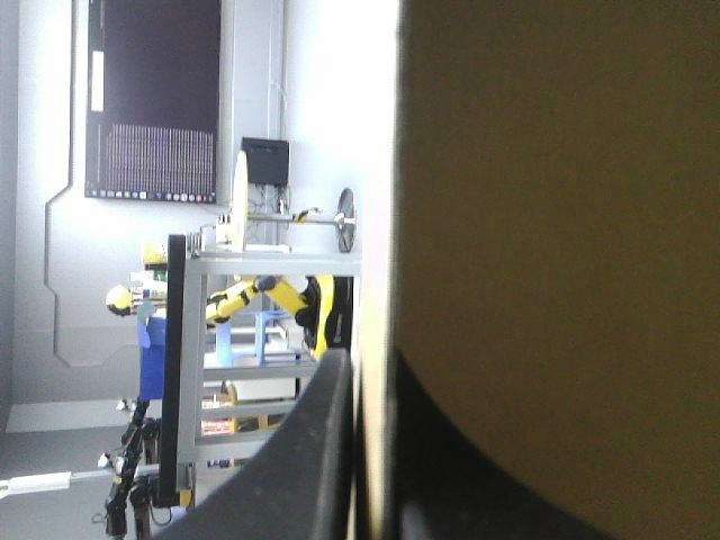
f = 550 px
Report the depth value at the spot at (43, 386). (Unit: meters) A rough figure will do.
5.49 meters

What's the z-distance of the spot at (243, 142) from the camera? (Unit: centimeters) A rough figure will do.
575 centimeters

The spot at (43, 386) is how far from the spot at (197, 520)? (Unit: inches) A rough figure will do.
251 inches

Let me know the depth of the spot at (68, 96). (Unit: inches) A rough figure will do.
208 inches

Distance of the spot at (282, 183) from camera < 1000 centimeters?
yes

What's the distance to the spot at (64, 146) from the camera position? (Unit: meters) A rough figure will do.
5.32 meters

